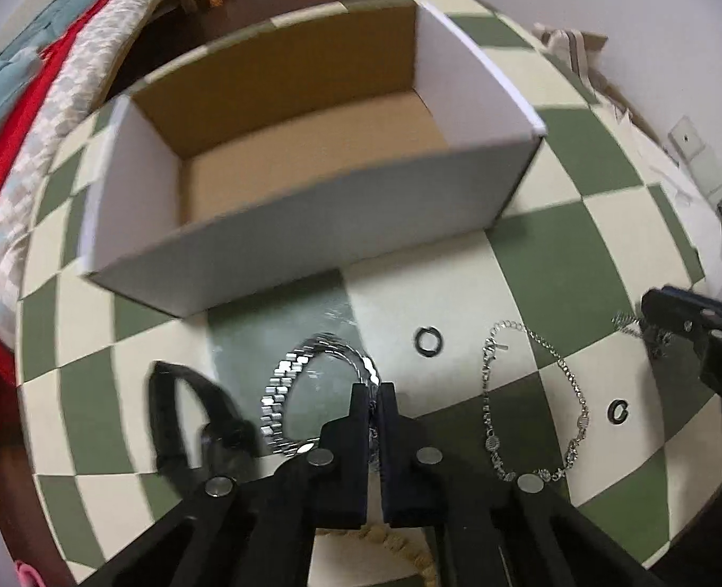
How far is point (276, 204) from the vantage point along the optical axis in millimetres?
92

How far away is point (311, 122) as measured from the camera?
0.182m

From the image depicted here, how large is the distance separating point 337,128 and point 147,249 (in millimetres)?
135

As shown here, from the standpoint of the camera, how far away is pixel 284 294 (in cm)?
15.3

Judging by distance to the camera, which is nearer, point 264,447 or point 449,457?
point 449,457

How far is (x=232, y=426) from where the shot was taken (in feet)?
0.404

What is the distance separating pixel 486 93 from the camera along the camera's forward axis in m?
0.111

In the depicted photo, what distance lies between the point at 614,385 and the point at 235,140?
0.263m

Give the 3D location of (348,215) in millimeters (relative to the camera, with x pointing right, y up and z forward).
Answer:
(-4, 27, 110)

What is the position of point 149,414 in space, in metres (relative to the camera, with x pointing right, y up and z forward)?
(-0.103, -0.057, 0.125)

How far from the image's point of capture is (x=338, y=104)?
0.606ft

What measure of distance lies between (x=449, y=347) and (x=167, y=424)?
14.0 centimetres

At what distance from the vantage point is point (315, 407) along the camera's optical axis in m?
0.137

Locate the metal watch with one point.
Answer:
[321,396]

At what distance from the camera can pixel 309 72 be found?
0.156m

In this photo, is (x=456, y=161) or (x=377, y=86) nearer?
(x=456, y=161)

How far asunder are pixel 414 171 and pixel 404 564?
16.4 cm

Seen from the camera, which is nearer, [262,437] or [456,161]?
[456,161]
